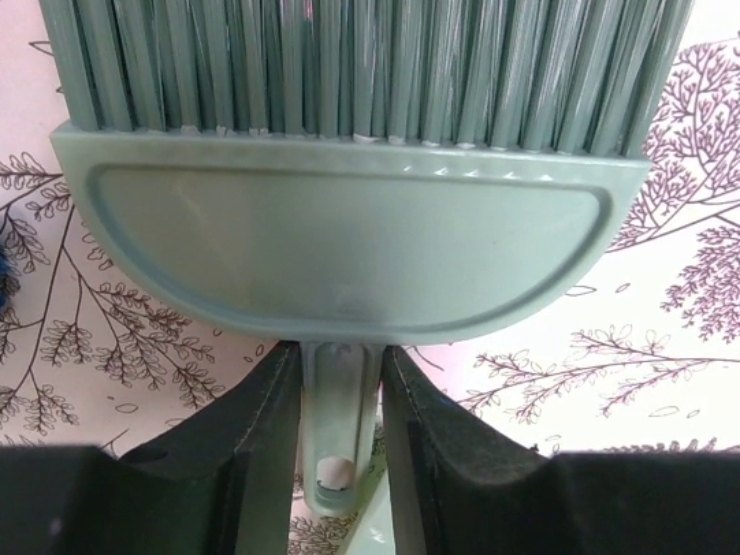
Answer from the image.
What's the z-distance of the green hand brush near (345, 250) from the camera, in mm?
120 mm
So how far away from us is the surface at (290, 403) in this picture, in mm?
114 mm
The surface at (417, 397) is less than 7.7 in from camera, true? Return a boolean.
true
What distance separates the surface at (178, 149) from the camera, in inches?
4.1 in
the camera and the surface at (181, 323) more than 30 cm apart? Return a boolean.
false
